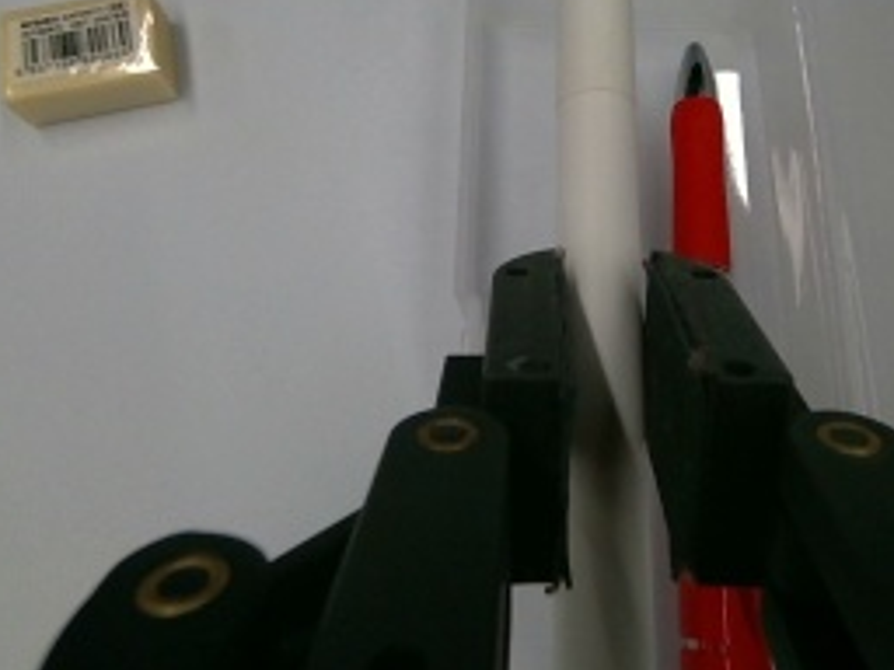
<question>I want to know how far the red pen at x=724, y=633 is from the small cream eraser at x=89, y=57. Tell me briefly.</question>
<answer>Close to 16.7 cm.</answer>
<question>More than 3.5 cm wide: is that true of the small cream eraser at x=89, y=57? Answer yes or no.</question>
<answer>No.</answer>
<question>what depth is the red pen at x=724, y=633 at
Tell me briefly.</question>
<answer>Roughly 12.4 cm.</answer>
